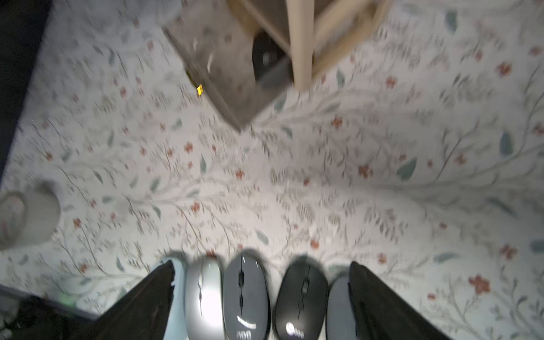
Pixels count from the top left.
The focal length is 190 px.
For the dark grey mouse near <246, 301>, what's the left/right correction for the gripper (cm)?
2 centimeters left.
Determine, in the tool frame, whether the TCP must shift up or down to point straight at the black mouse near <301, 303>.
Down.
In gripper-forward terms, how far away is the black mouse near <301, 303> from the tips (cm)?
8 centimeters.
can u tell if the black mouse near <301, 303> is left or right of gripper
Right.
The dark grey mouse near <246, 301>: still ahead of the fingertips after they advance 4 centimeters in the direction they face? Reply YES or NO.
YES.
